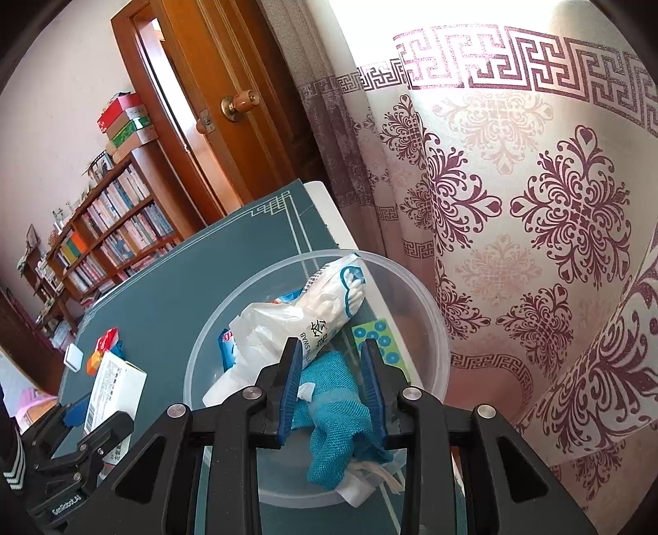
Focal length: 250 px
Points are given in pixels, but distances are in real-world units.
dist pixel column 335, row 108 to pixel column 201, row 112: 15.2 inches
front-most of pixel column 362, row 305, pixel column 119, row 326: Pixel column 362, row 305
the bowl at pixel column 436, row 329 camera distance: 6.3 inches
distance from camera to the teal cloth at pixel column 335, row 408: 4.5 inches
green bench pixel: Green bench not found
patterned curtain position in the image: column 535, row 206
